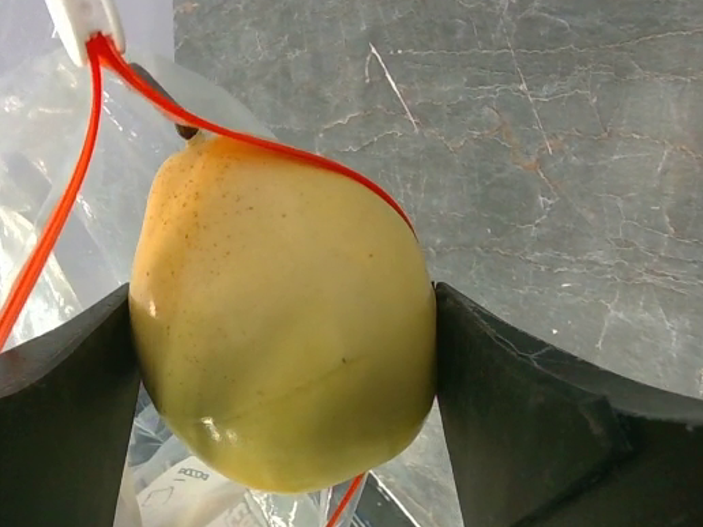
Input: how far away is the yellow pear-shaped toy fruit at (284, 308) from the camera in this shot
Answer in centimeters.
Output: 10.3 cm
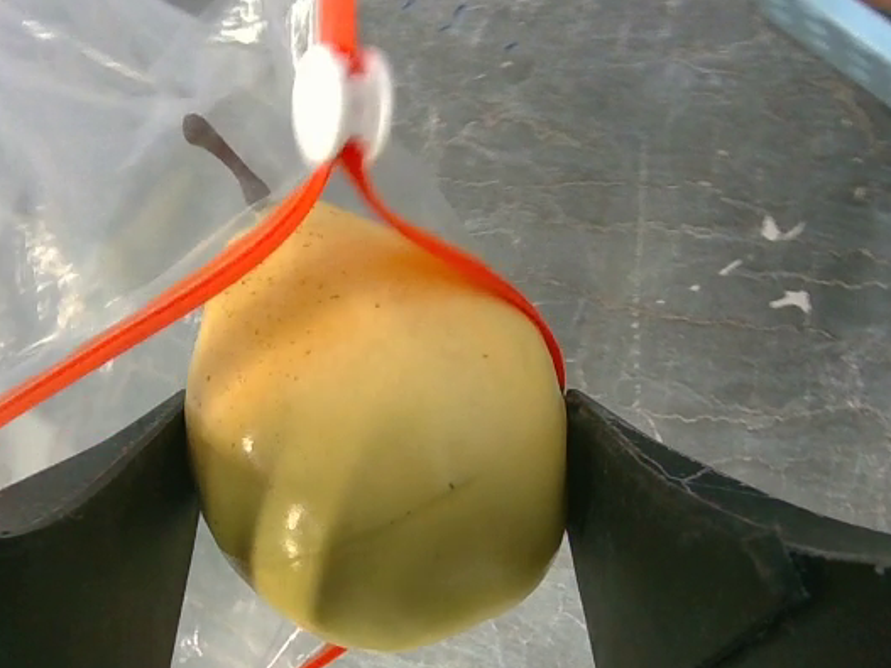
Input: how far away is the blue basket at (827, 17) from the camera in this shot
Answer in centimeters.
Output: 14.2 cm
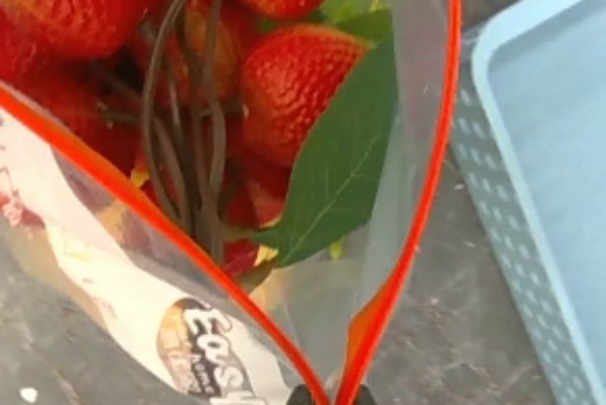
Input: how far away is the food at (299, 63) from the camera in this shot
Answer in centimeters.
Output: 18.1 cm
